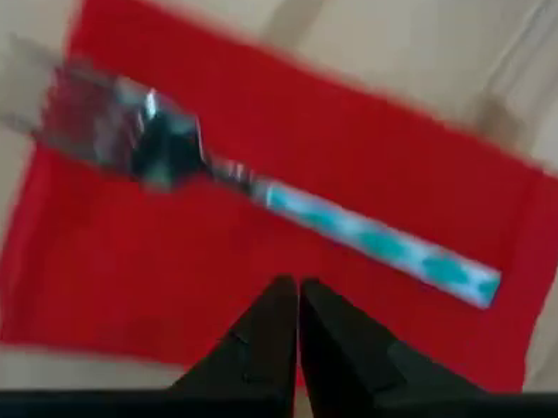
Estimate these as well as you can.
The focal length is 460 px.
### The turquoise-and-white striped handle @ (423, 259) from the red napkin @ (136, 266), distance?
12.7 cm

